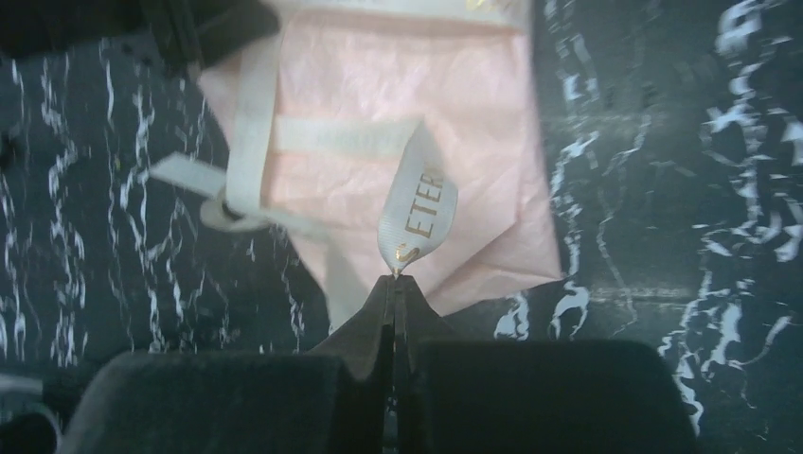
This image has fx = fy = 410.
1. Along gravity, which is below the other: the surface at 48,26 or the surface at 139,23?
the surface at 139,23
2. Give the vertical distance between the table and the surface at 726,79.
0.0 inches
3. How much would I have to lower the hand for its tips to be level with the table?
6.1 inches
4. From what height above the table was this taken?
11.5 inches
